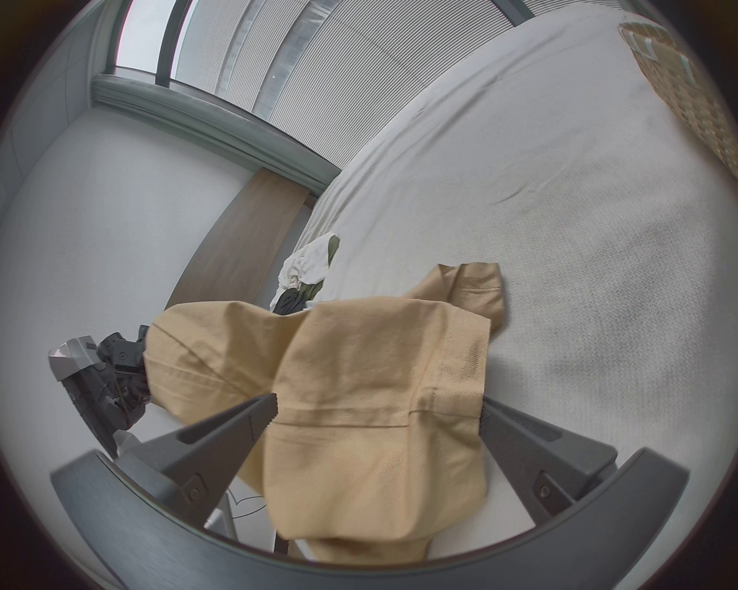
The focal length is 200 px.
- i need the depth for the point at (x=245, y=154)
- 101.6 cm.
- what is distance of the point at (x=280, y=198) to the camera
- 114.9 cm.
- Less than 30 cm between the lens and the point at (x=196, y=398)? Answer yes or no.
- Yes.
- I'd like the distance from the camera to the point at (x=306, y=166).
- 111.4 cm.
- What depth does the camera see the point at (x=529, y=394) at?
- 8.8 cm.
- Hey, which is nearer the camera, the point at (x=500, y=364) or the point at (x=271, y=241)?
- The point at (x=500, y=364).
